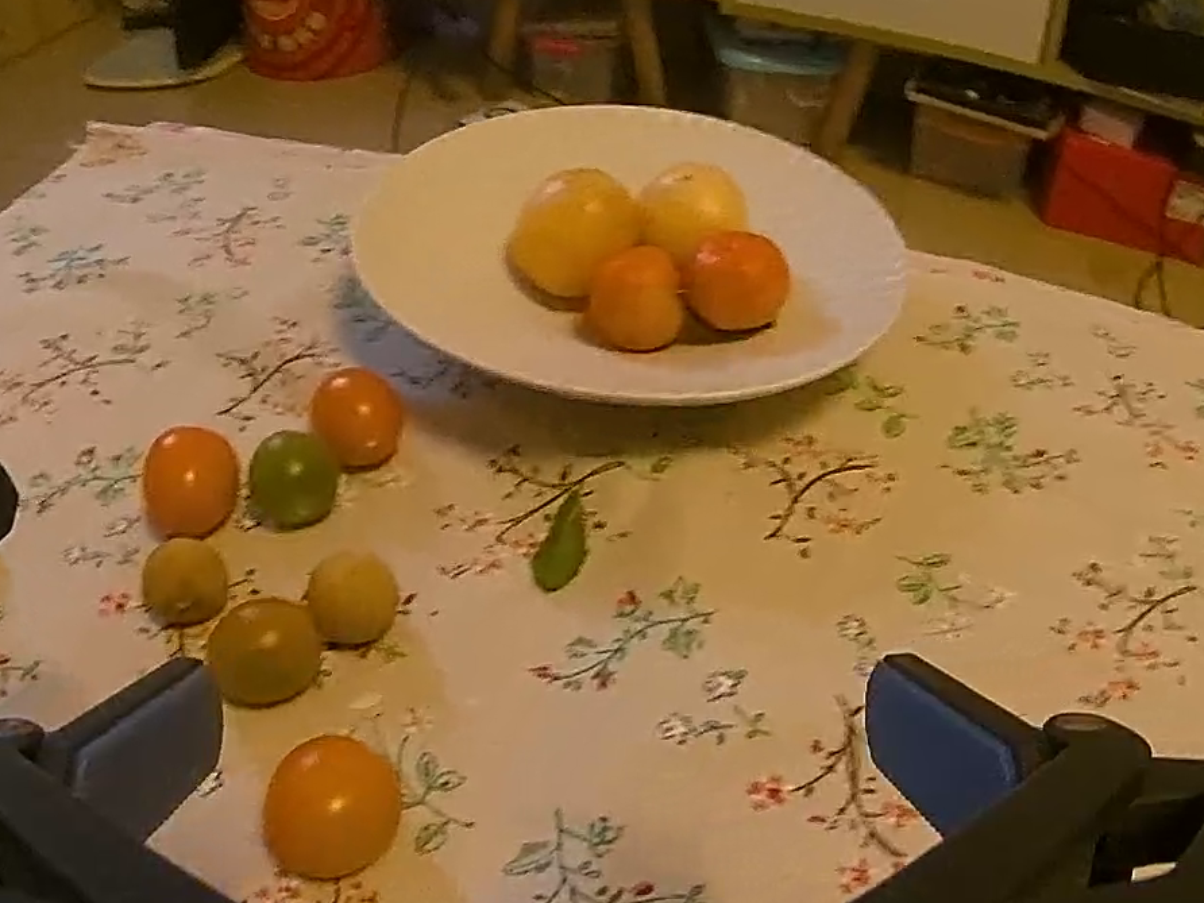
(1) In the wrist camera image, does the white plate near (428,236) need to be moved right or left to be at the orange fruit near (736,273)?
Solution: right
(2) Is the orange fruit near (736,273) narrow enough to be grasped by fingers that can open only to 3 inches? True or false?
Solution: True.
